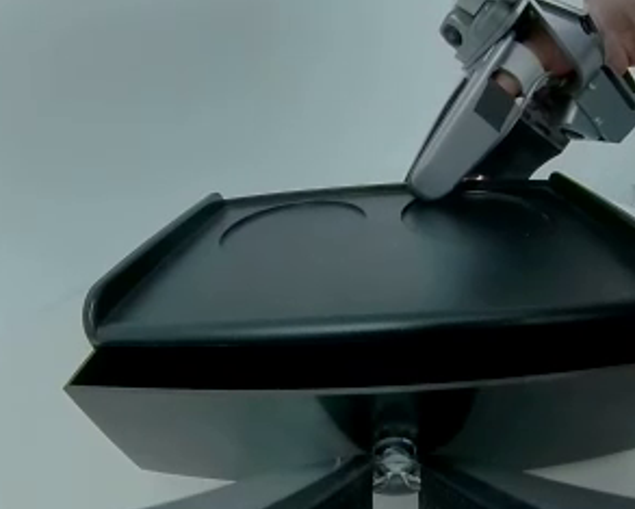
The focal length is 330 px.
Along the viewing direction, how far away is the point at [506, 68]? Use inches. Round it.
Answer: Around 6 inches.
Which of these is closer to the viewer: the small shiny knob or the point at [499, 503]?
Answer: The point at [499, 503] sits closer.
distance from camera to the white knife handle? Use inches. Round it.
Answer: I don't see a white knife handle.
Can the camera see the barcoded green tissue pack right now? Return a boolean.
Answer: false
